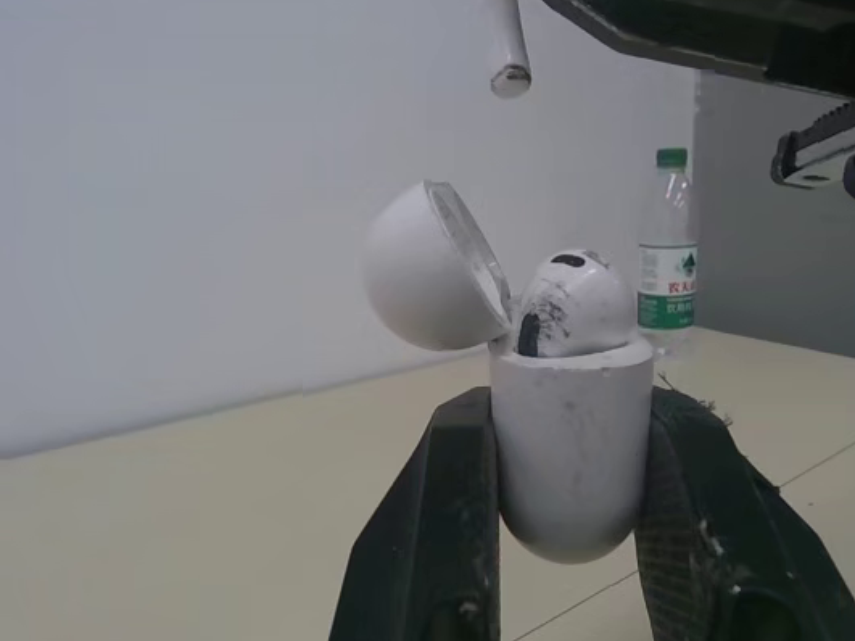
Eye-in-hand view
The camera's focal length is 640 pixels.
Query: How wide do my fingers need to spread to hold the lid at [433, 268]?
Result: About 1.7 cm
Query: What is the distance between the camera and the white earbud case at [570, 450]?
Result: About 7.5 cm
